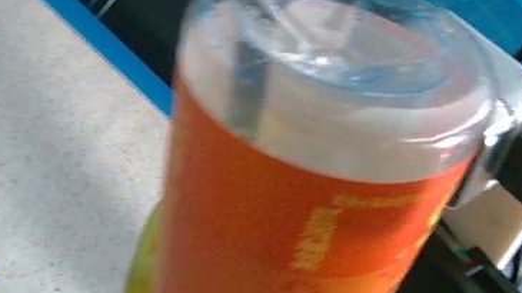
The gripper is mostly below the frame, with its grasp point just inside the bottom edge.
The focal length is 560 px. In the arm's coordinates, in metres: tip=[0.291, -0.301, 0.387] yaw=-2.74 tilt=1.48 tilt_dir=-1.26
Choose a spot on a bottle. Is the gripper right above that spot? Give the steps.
Bottle: at (335, 95)
Where the gripper would land: (264, 290)
Error right in the image: about -0.016 m (as if seen from straight overhead; perspective puts the point's pixel right of the landing spot)
Error up in the image: about 0.008 m
Image right, in the arm's axes = (cos(yaw), sin(yaw)) = (cos(-2.74), sin(-2.74)) = (-0.920, -0.391)
Image up, in the arm's axes = (-sin(yaw), cos(yaw)) = (0.391, -0.920)
Move = error right * image right + error up * image up = -0.016 * (-0.920, -0.391) + 0.008 * (0.391, -0.920) = (0.018, -0.001) m
New position = tip + move = (0.291, -0.301) + (0.018, -0.001) = (0.309, -0.302) m
Length of the move = sqrt(0.018^2 + (-0.001)^2) = 0.018 m
Lined up (within 0.02 m)? 0.018 < 0.02, so yes
